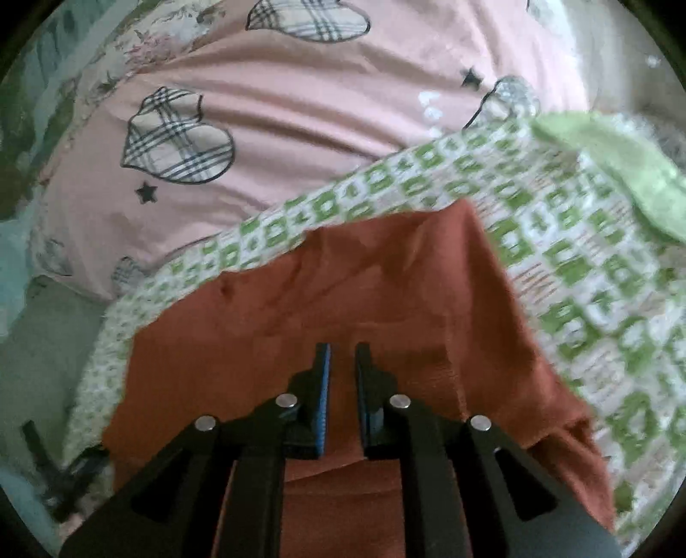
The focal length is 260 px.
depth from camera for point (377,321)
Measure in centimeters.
20.1 centimeters
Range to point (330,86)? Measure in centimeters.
30.9 centimeters
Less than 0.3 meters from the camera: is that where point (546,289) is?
yes
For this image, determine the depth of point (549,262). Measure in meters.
0.170 meters
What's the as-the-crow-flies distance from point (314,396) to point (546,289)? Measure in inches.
7.4 inches
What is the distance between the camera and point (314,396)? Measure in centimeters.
8.3 centimeters
